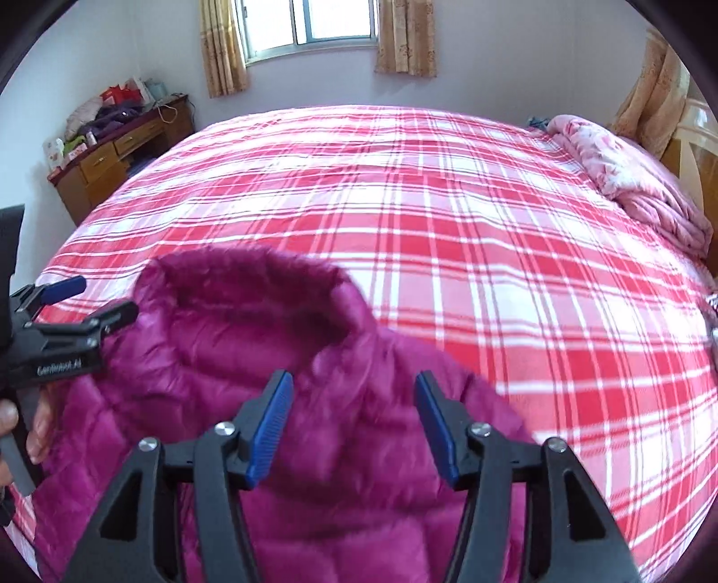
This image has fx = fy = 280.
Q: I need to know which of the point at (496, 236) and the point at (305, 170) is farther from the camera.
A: point at (305, 170)
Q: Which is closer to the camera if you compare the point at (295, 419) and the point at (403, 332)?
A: point at (295, 419)
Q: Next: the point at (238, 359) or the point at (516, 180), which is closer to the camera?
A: point at (238, 359)
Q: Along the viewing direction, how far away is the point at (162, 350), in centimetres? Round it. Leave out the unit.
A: 17
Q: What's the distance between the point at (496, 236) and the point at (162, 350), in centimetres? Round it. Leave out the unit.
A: 36
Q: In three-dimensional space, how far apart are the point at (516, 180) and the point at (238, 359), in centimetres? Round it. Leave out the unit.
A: 52
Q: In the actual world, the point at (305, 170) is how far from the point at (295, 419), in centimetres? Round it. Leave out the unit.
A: 41
